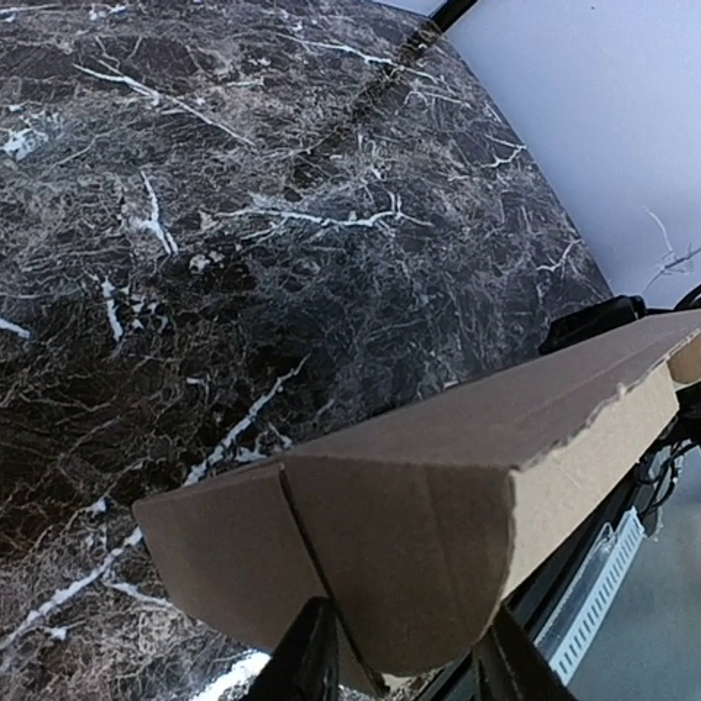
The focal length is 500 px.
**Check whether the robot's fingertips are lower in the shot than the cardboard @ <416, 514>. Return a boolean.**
true

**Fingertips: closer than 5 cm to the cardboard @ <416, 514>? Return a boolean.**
true

